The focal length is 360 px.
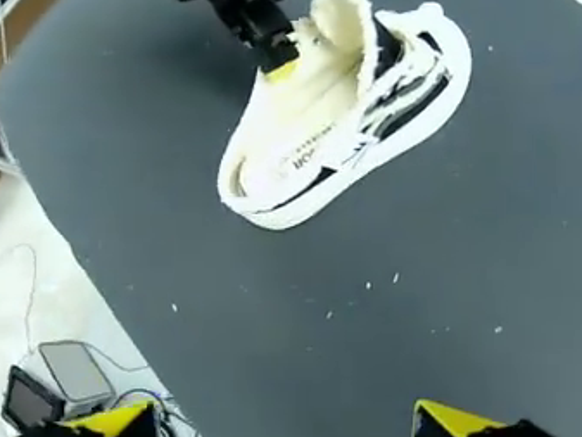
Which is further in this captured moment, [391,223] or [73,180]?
[73,180]

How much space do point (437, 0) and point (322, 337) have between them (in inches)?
15.11

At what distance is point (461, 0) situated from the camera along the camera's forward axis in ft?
1.10

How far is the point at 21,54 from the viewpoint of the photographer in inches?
19.51

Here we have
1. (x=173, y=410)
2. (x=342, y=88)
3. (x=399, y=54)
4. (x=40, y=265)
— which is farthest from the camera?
(x=40, y=265)

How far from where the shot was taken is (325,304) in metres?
0.28

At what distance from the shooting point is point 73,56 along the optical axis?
44.1 centimetres

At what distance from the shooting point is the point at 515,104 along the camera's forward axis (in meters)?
0.29

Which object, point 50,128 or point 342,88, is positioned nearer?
point 342,88

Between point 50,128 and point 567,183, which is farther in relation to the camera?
point 50,128

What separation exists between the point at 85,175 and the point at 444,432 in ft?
1.37

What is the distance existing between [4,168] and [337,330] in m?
1.59

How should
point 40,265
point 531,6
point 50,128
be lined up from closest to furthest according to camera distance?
point 531,6 < point 50,128 < point 40,265

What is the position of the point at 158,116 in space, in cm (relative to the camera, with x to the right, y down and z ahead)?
(-14.2, -11.4, 36.6)

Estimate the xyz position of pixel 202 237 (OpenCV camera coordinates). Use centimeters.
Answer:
(-7.9, 1.6, 31.8)

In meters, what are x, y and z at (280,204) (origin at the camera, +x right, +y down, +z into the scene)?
(-0.008, -0.010, 0.271)

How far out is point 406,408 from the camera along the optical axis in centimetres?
24.8

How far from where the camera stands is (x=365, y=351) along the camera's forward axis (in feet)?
0.88

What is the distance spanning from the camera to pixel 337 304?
280 mm

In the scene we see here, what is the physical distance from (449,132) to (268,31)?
0.619 feet

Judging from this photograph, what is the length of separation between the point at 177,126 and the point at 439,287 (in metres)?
0.29

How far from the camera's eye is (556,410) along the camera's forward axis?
21.8 cm

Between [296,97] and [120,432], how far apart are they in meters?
0.24
